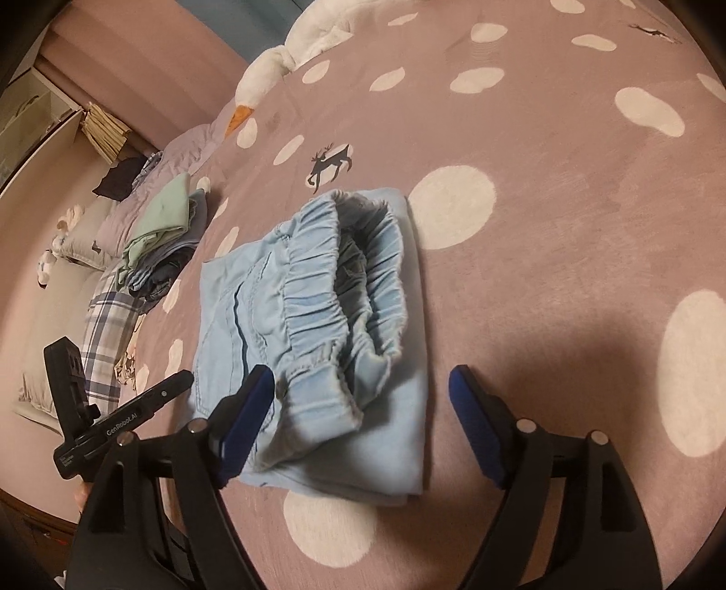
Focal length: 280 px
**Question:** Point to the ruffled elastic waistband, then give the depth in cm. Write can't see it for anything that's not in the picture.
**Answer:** <344, 290>, 12.6 cm

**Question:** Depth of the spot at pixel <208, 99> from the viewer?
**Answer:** Approx. 99.7 cm.

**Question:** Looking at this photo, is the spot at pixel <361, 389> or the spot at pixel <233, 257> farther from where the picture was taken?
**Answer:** The spot at pixel <233, 257>.

